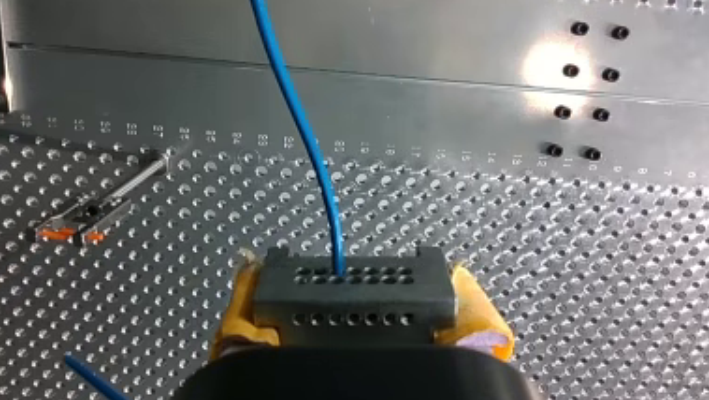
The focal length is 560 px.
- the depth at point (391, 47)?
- 41.8 centimetres.
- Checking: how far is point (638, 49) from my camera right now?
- 42.3 centimetres.
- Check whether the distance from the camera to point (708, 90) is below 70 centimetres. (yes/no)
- Yes.
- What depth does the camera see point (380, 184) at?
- 44.9 centimetres.
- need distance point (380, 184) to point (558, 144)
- 14.1 centimetres.
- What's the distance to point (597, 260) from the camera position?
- 47.3 centimetres.
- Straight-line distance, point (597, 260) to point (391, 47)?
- 24.5 centimetres.
